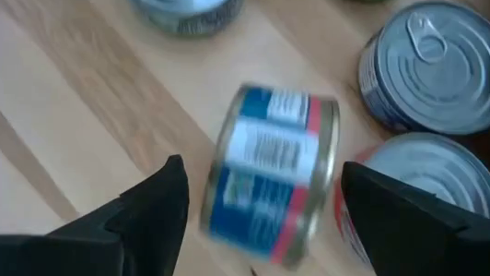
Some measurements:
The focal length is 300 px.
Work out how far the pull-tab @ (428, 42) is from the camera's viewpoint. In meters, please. Along the camera's viewing axis, the pull-tab @ (428, 42) is 0.186 m out.
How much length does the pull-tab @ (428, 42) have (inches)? The estimated length of the pull-tab @ (428, 42) is 1.3 in.
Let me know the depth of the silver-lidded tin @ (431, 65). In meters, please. In camera coordinates, the silver-lidded tin @ (431, 65) has a depth of 0.183 m.
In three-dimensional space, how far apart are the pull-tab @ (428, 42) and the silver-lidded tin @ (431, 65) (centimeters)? Going straight from the pull-tab @ (428, 42) to the silver-lidded tin @ (431, 65) covers 1.6 cm.
